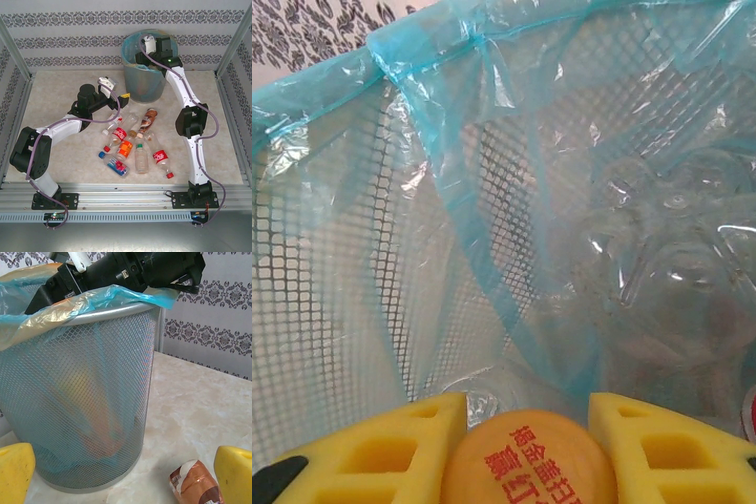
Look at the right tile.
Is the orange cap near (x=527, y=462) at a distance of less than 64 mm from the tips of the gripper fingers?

Yes

